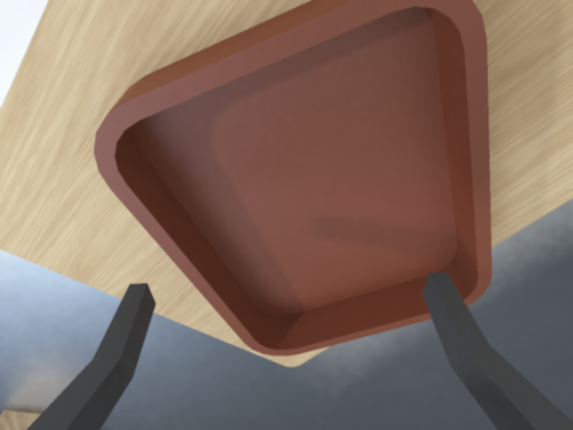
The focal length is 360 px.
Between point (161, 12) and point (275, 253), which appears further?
point (275, 253)

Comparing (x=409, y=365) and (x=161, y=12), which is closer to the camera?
(x=161, y=12)

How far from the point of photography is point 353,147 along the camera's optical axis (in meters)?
0.159

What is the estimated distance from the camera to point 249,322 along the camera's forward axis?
20.5 centimetres

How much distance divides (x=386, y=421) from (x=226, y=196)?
324 millimetres

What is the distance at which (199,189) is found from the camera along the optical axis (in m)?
0.167

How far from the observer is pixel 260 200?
0.174 m

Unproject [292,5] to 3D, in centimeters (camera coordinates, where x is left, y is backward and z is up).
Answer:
(-0.2, -12.5, 7.4)

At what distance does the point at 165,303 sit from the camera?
0.222m

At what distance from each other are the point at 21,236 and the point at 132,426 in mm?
244

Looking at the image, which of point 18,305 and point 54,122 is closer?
point 54,122

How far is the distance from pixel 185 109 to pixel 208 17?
35mm

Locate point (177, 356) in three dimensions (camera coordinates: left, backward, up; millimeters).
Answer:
(82, -266, -106)

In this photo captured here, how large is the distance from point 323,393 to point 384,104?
0.268 metres

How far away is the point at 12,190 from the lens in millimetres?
165

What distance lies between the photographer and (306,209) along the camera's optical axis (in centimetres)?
17.9

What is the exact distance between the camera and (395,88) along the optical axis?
5.63 inches

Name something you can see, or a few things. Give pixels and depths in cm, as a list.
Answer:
- tray (316,167): 16.4 cm
